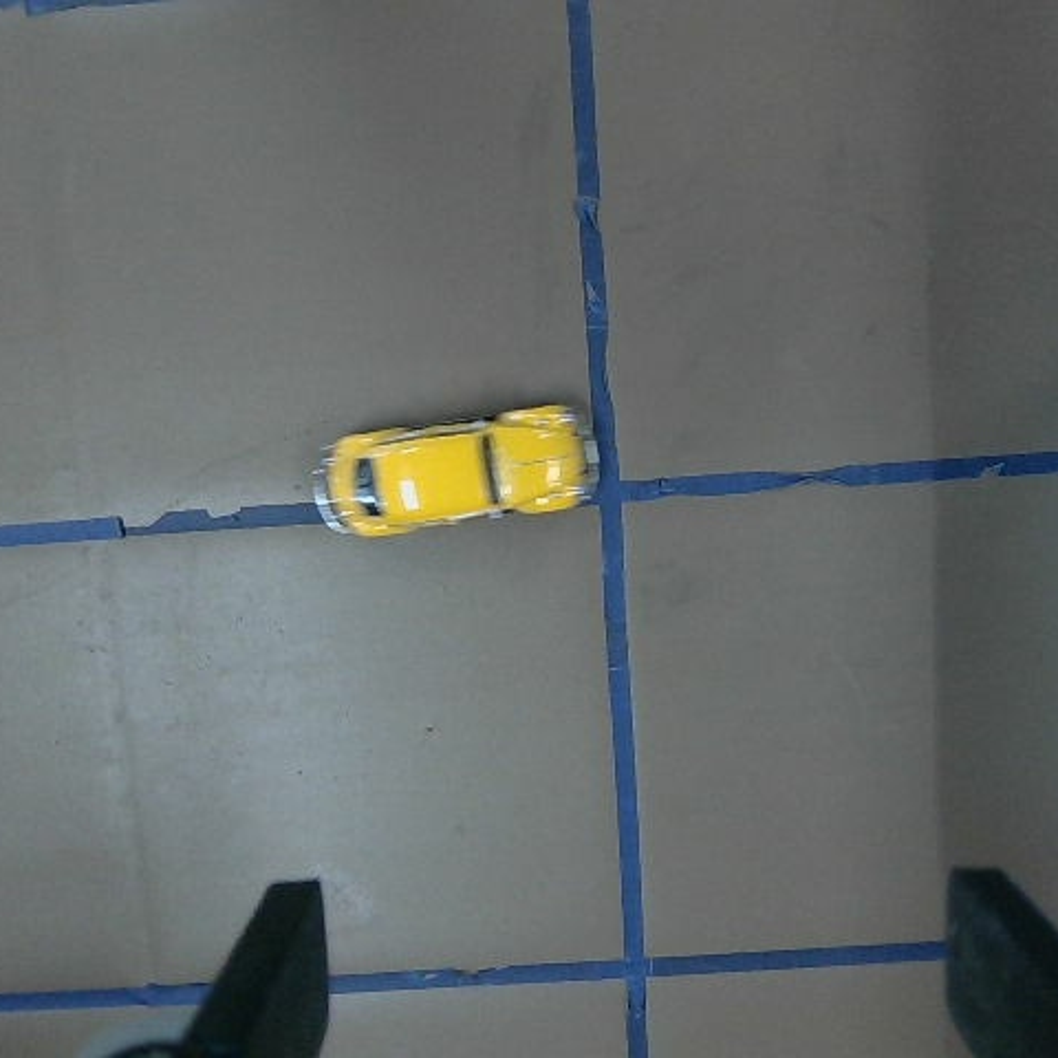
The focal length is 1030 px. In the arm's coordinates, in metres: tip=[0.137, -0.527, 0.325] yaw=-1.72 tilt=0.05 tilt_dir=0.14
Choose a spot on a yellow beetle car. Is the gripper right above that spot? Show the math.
Yellow beetle car: pixel (389, 483)
Going straight down, the gripper lands at: (590, 606)
Gap right in the picture: about -0.090 m
Gap up in the picture: about 0.061 m
Picture right, in the arm's axes = (cos(yaw), sin(yaw)) = (cos(-1.72), sin(-1.72)) = (-0.149, -0.989)
Picture up, in the arm's axes = (-sin(yaw), cos(yaw)) = (0.989, -0.149)
Move = gap right * picture right + gap up * picture up = -0.090 * (-0.149, -0.989) + 0.061 * (0.989, -0.149) = (0.074, 0.080) m
Goal = tip + move = (0.137, -0.527) + (0.074, 0.080) = (0.211, -0.447) m
Distance to move = sqrt(0.074^2 + 0.080^2) = 0.109 m
Lined up (within 0.02 m)? 0.109 >= 0.02, so no
